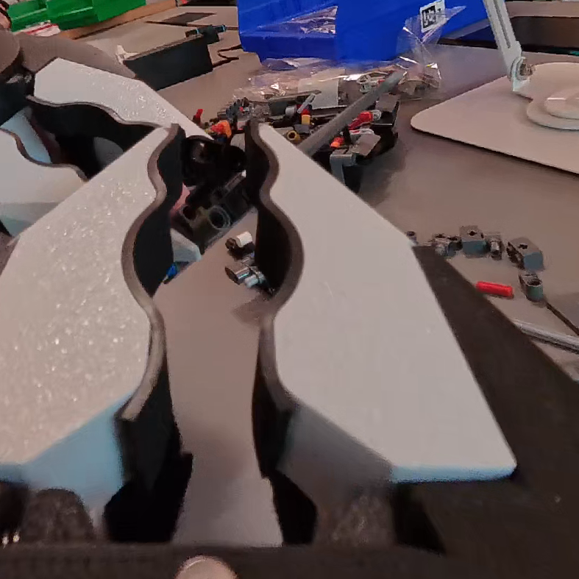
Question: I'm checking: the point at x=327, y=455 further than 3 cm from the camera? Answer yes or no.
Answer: Yes.

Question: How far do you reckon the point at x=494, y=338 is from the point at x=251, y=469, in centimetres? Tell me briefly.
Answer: Approximately 17.4 cm.

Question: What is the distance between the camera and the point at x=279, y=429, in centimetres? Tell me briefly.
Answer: The point at x=279, y=429 sits about 7.7 cm away.

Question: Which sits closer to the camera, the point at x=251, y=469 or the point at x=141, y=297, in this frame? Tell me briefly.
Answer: The point at x=141, y=297.

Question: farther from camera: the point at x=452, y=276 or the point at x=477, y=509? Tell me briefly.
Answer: I'd go with the point at x=452, y=276.

